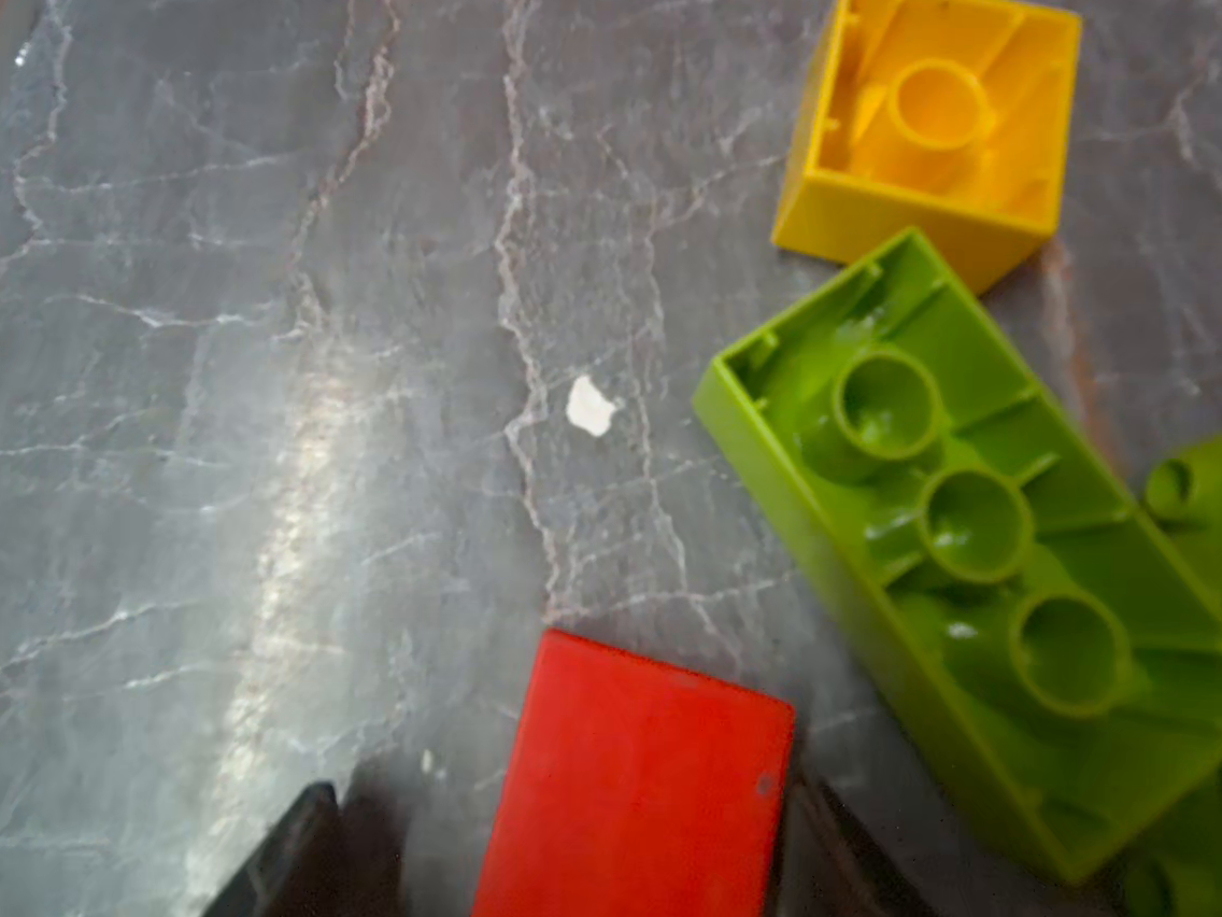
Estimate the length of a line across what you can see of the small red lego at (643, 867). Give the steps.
Actual span ≈ 3.2 cm
Edges: (493, 830), (765, 898)
Span in pixels = √((765 - 493)² + (898 - 830)²) = 280 px
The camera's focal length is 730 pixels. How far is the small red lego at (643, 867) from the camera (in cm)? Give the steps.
Depth = focal length · actual span / span in pixels = 730 · 3.2 / 280 = 8.3 cm
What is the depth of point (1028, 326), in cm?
11.3
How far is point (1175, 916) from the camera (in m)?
0.083
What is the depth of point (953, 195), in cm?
10.6
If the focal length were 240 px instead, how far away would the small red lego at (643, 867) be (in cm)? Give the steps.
Depth = focal length · actual span / span in pixels = 240 · 3.2 / 280 = 2.7 cm
